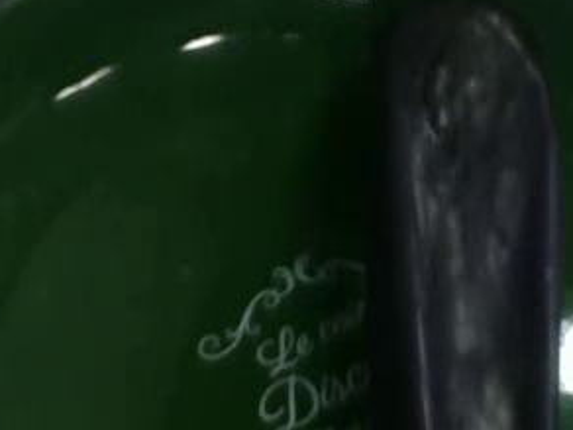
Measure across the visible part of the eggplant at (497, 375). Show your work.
Real size ≈ 3.1 cm
Opposite edges: (401, 375), (556, 375)
Size in the image = 556 − 401 = 155 px
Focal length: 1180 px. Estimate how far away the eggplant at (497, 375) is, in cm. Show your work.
Distance = focal length × real size / size in the image = 1180 × 3.1 / 155 = 23.6 cm
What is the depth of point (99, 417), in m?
0.25
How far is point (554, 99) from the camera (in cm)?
26.9
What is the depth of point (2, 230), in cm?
25.7
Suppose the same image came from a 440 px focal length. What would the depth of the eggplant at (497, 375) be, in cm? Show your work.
Distance = focal length × real size / size in the image = 440 × 3.1 / 155 = 8.8 cm
